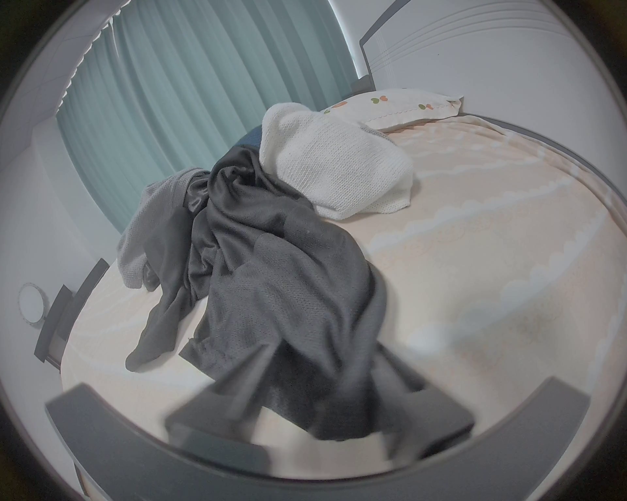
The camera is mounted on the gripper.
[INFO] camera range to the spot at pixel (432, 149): 21.6 centimetres
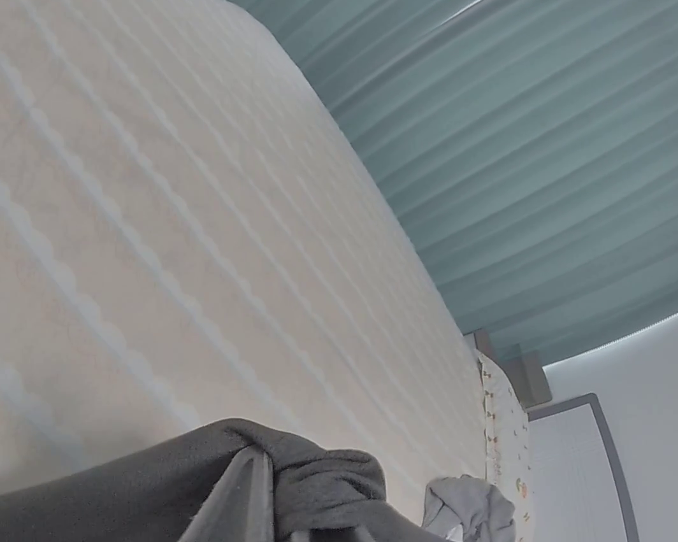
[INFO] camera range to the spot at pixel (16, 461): 11.3 centimetres
